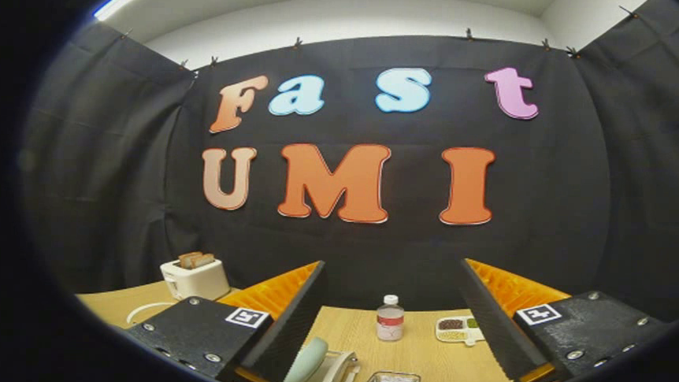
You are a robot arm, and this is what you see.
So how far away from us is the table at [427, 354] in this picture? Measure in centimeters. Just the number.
45.3
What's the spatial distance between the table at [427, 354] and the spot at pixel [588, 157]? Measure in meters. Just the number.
0.830
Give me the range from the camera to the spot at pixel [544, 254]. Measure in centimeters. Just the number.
56.8
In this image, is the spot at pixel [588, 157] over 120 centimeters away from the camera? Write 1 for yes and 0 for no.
0
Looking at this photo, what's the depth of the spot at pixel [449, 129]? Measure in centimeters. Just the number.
66.7
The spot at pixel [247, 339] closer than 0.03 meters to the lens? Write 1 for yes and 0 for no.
0
